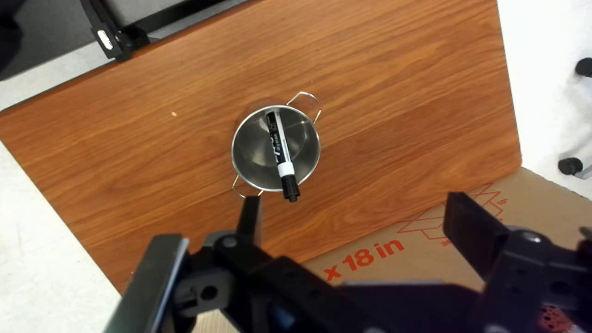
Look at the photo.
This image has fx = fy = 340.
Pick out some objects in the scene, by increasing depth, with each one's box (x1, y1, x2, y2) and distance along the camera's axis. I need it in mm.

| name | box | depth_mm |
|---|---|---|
| black dry-erase marker | [265, 109, 300, 202] | 371 |
| silver metal pot | [231, 92, 321, 197] | 432 |
| brown cardboard box | [304, 168, 592, 290] | 440 |
| black caster wheel | [558, 157, 583, 175] | 1291 |

